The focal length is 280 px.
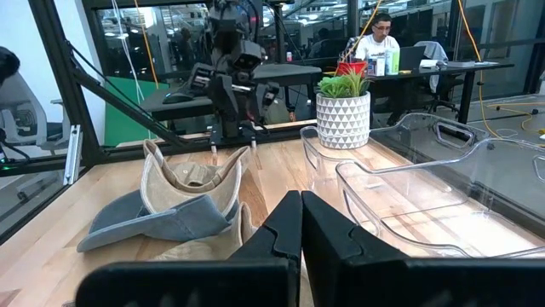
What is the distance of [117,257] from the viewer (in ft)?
1.201

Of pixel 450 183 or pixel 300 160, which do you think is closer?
pixel 450 183

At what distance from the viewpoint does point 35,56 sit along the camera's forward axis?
233.6cm

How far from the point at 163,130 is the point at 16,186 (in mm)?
335

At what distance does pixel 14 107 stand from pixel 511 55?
19.308 feet

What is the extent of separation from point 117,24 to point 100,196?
143.48 inches

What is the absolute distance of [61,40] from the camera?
1.930 ft

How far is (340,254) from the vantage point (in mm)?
62

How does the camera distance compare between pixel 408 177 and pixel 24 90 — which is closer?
pixel 408 177

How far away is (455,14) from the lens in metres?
3.427

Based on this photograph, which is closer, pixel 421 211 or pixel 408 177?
pixel 421 211

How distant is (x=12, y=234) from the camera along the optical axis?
433 millimetres

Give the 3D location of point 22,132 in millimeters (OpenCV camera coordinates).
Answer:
(-2187, -198, 2341)

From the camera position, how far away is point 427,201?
1.431 ft

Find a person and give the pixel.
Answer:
(380, 38)

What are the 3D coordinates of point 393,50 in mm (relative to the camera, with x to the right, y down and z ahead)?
(1072, -972, 2548)

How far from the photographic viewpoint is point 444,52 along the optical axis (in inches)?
130.51

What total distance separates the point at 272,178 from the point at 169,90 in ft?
3.200
